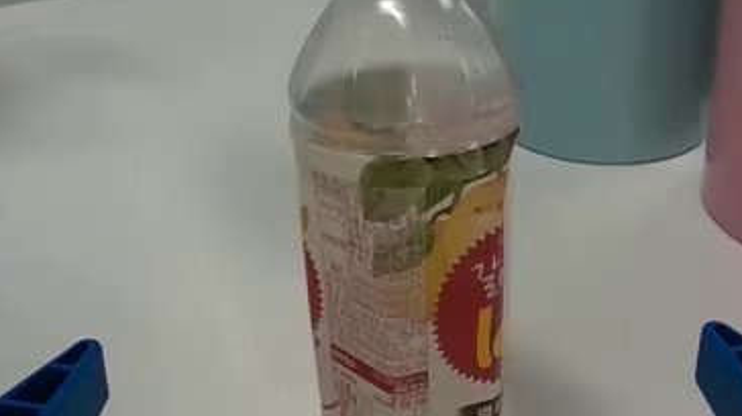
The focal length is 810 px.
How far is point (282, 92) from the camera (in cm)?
63.2
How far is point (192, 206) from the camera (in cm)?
47.1
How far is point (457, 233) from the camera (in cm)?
22.1
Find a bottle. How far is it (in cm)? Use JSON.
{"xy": [404, 129], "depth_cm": 20.5}
